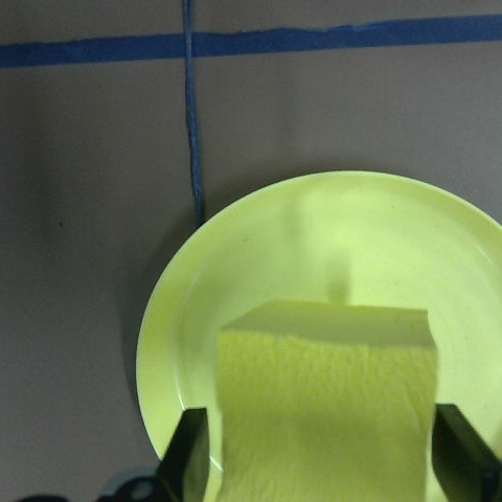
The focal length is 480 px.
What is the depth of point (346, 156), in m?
0.21
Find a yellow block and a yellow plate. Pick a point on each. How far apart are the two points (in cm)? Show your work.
Yellow block: pixel (327, 408), depth ≈ 14.7 cm
Yellow plate: pixel (489, 272), depth ≈ 21.0 cm
Difference across the image ≈ 8.5 cm
Depth difference = 21.0 − 14.7 = 6.3 cm
Distance = √(difference across the image² + depth difference²) = √(8.5² + 6.3²) = 10.6 cm
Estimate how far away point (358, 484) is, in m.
0.15
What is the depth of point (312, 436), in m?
0.15
